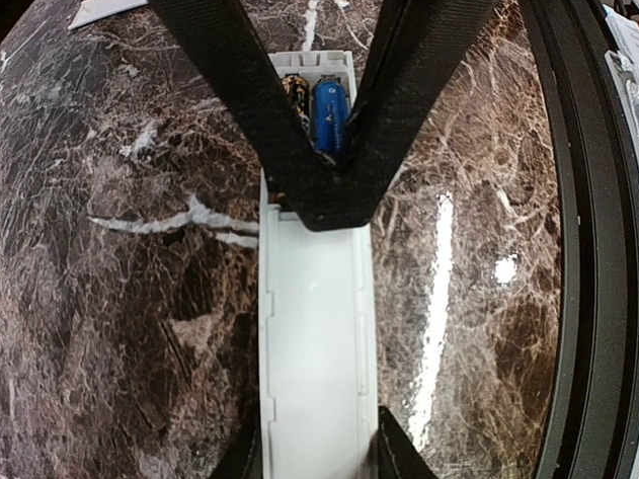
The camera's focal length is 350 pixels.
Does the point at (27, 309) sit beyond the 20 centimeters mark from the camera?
nope
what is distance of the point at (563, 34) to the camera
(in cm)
14.3 centimeters
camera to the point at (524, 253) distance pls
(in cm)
11.0 centimeters
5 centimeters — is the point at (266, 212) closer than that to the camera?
nope
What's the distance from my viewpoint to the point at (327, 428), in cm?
7.5 centimeters
